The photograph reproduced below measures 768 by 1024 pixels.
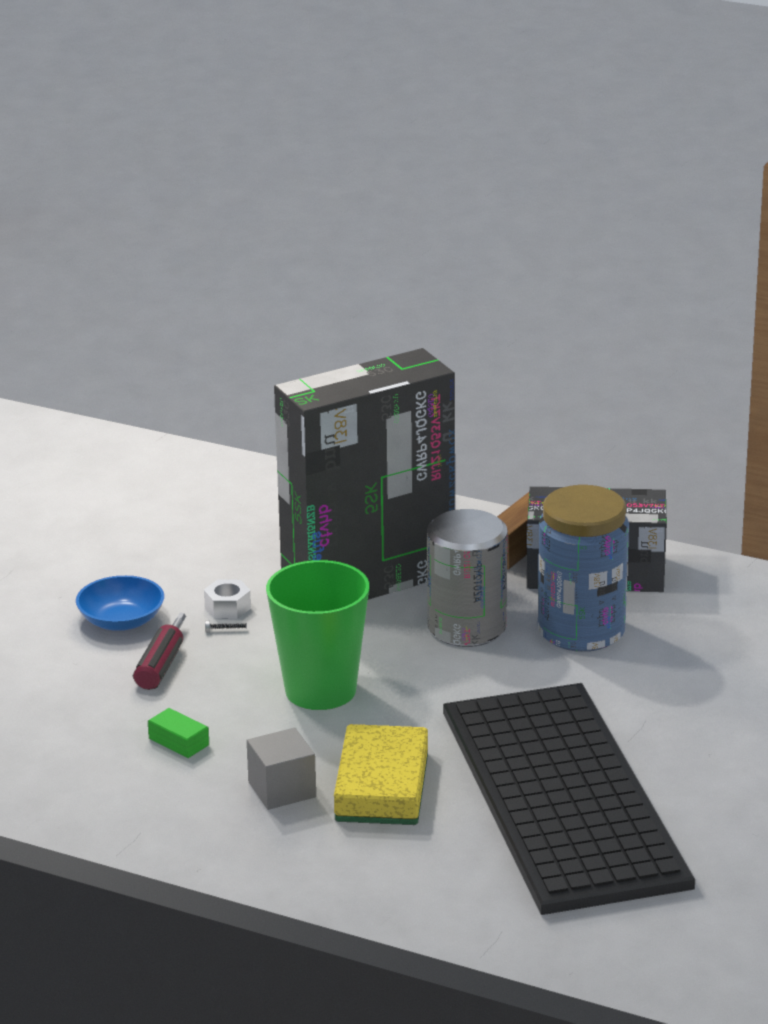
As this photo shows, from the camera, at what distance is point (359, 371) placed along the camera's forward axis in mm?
2560

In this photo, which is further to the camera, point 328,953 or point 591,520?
point 591,520

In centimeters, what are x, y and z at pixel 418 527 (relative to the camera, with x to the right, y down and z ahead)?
(3.3, 1.5, 261.6)

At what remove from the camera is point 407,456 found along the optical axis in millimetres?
2573

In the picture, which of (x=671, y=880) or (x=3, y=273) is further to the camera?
(x=3, y=273)

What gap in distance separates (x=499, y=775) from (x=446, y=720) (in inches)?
4.58

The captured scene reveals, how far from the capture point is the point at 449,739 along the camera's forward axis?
2418mm

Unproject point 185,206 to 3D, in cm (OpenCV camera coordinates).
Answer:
(-42.4, -65.3, 587.0)

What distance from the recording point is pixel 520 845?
7.405 ft

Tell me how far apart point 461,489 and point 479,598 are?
2.248m

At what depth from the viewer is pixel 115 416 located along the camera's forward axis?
5024 millimetres

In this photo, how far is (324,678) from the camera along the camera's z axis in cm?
244.0

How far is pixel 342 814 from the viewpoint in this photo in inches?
90.85

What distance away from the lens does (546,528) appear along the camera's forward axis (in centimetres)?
249.9

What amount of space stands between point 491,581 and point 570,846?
345 millimetres

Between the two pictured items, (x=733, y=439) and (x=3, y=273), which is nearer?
(x=733, y=439)

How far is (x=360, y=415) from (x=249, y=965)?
102.5cm
